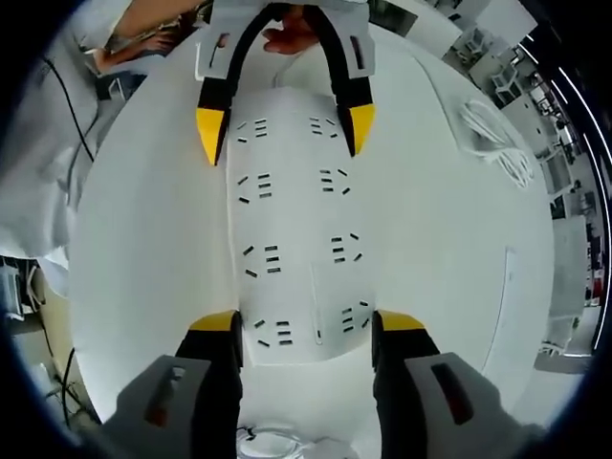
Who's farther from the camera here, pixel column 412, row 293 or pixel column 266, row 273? Pixel column 412, row 293 lies farther out.
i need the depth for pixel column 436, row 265 16.6 centimeters, roughly.
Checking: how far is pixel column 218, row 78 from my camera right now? Somewhere near 9.6 centimeters.
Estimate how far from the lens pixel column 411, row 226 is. Somewhere near 16.8 centimeters.
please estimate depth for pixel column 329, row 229 Somewhere near 12.4 centimeters.
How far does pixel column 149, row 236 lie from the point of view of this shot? It's roughly 12.9 centimeters from the lens.
